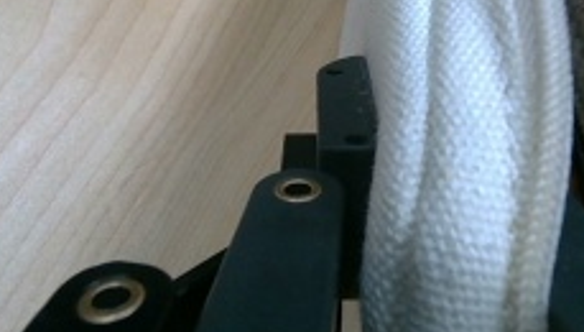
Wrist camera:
Measure the straight-line distance from pixel (x=93, y=307) to the white woven wall near (x=462, y=131). (in cm) Tell me briefly. Answer: Somewhere around 5.0 centimeters.
From the camera, how far is pixel (x=348, y=167)? (in cm) Tell me briefly. Answer: About 8.4 centimeters.
distance from pixel (x=156, y=302) to pixel (x=521, y=167)? (in cm) Answer in a sentence. Answer: It comes to 4.7 centimeters.
depth of the white woven wall near (x=462, y=131)
(in cm) Answer in a sentence. Answer: Its depth is about 7.3 centimeters.
More than 10 centimeters between the camera and pixel (x=521, y=167)? Answer: no
camera to pixel (x=156, y=302) distance pls
(in cm) Answer in a sentence. Answer: It's about 6.4 centimeters away.
Compare the depth of pixel (x=151, y=75) and pixel (x=496, y=6). Which is farther? Answer in a sentence. Answer: That would be pixel (x=151, y=75).
Of pixel (x=98, y=210) and pixel (x=93, y=307), which one is farther from the camera? Answer in a sentence. Answer: Pixel (x=98, y=210) is more distant.
